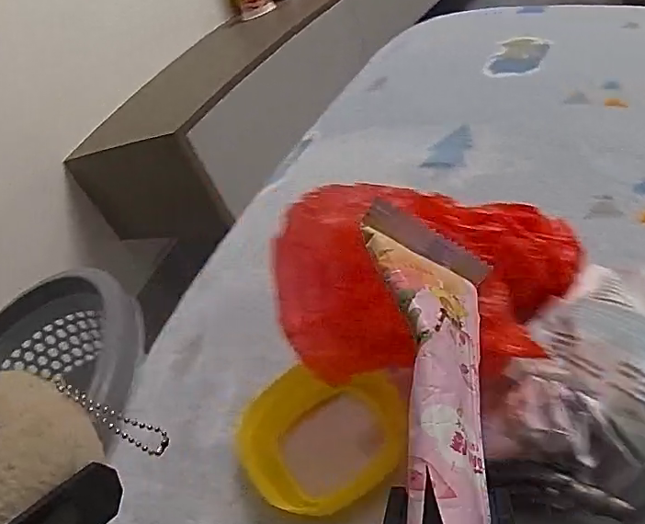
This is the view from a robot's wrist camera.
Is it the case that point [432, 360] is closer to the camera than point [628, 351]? yes
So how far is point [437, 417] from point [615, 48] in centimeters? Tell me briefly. roughly 44.7 cm
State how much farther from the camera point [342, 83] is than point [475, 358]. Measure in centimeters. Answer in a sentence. It's 99.1 cm farther away.
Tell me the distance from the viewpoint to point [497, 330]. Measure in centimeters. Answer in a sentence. The camera is 17.1 cm from point [497, 330].
